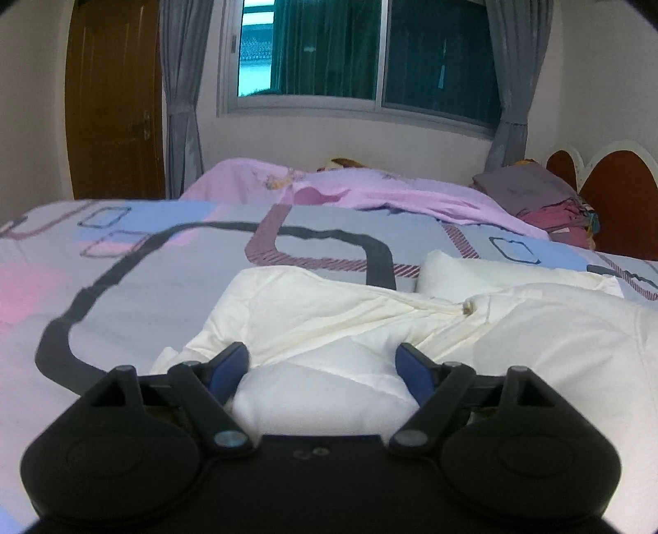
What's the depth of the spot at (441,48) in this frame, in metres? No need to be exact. 1.3
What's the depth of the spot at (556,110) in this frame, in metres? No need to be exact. 1.3
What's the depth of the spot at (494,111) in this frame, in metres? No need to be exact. 1.5
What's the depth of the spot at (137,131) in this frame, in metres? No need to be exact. 1.5
